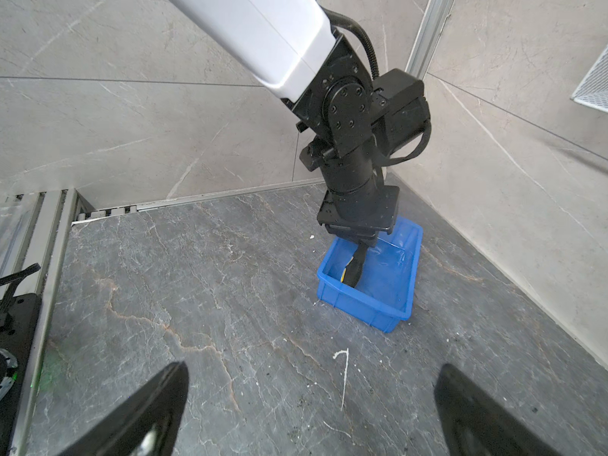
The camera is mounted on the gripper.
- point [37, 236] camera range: 41.6 cm
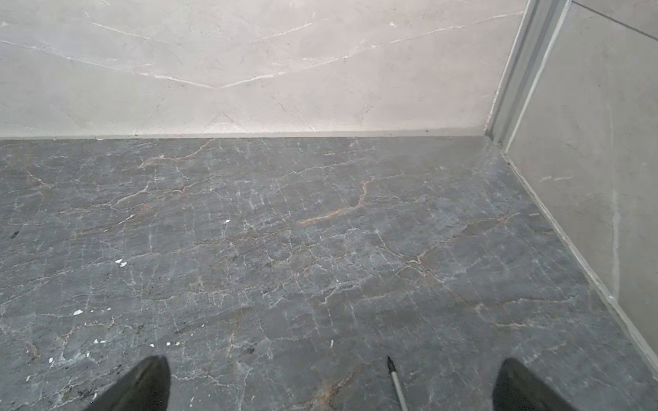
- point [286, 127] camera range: 52.0 cm
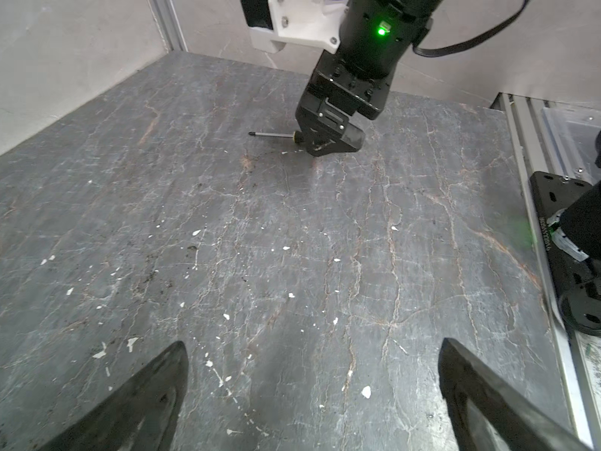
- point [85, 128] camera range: 42.4 cm
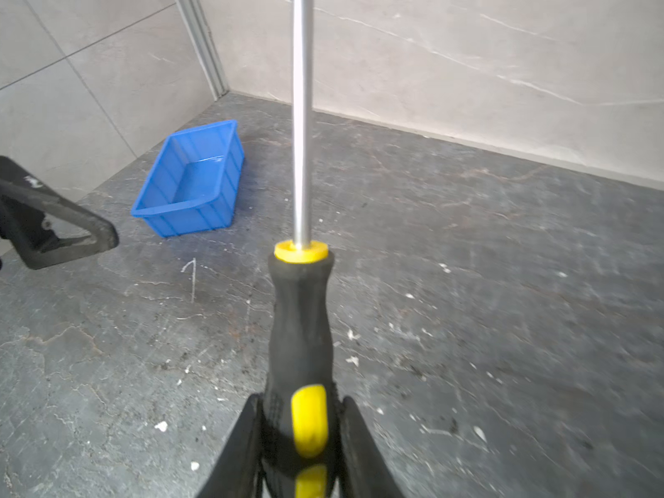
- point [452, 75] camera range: 41.9 cm
